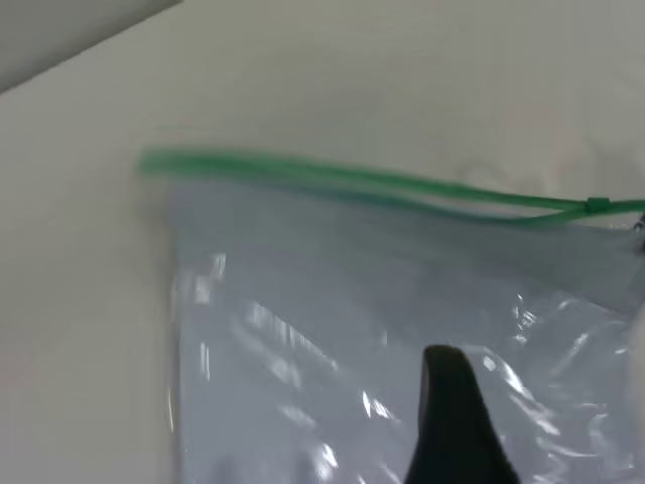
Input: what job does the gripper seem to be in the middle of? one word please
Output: unzipping
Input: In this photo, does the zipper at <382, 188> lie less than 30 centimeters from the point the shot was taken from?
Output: nope
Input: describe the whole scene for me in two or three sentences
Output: a clear plastic pouch with a green zip closure lies on a pale, off-white surface. a dark finger-like shape pokes up from the bottom edge in front of it, and part of something white shows at the right edge. the picture is a bit blurry, especially on the left end of the green strip.
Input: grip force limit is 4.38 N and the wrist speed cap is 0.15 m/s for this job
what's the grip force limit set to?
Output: 4.38 N
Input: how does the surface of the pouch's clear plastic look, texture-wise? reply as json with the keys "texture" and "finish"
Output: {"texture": "wrinkled", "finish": "shiny"}
